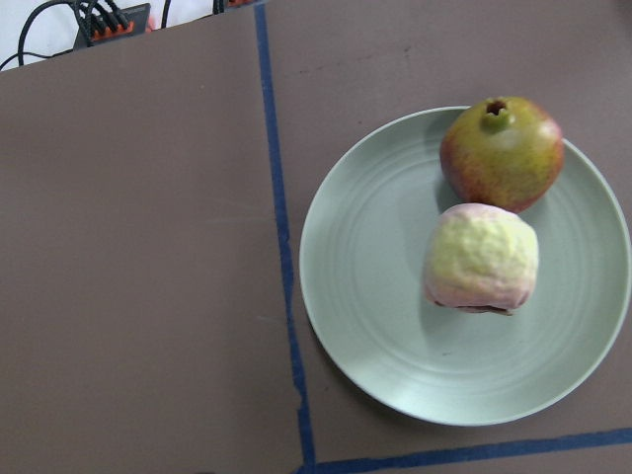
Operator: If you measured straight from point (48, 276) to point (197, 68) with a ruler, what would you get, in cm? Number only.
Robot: 23.6
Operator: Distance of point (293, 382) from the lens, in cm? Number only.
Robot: 36.1
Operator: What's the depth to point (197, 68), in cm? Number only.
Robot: 42.9
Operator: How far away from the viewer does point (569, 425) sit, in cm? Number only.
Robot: 32.2
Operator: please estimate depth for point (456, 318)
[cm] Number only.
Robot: 34.1
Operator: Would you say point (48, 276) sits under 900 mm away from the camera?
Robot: Yes
